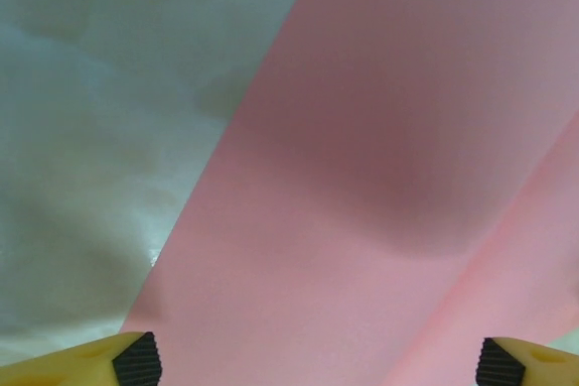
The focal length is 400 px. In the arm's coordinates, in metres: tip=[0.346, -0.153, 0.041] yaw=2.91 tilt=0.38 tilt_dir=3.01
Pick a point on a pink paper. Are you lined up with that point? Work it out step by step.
Pink paper: pixel (419, 188)
Going straight down, the gripper lands at: (285, 292)
Offset right in the image ≈ 0.042 m
Offset up in the image ≈ 0.027 m
Image right, in the arm's axes = (cos(yaw), sin(yaw)) = (cos(2.91), sin(2.91)) = (-0.973, 0.230)
Image up, in the arm's axes = (-sin(yaw), cos(yaw)) = (-0.230, -0.973)
Move = offset right × image right + offset up × image up = 0.042 × (-0.973, 0.230) + 0.027 × (-0.230, -0.973) = (-0.047, -0.017) m
Target = tip + move = (0.346, -0.153) + (-0.047, -0.017) = (0.299, -0.170) m
Distance to move = √((-0.047)² + (-0.017)²) = 0.050 m
Lined up (within 0.02 m)? 0.050 ≥ 0.02, so no
